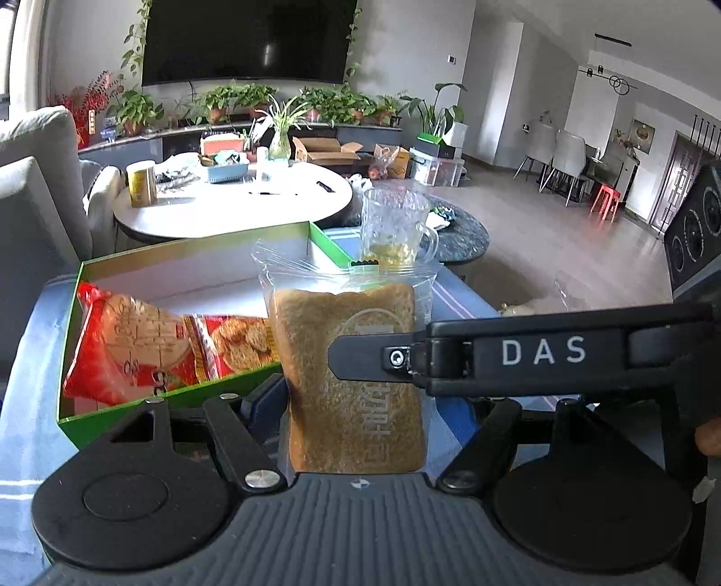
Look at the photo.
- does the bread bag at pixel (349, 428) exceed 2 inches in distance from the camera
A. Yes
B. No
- A. Yes
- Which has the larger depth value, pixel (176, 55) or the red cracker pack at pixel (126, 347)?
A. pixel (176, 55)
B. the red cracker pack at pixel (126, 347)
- A. pixel (176, 55)
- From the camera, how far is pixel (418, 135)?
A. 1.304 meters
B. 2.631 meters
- B. 2.631 meters
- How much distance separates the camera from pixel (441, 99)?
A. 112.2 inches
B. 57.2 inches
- A. 112.2 inches
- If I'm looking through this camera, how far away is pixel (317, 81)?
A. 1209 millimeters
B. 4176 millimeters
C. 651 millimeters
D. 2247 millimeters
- D. 2247 millimeters
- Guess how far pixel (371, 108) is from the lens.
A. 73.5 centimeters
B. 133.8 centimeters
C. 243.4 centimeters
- C. 243.4 centimeters
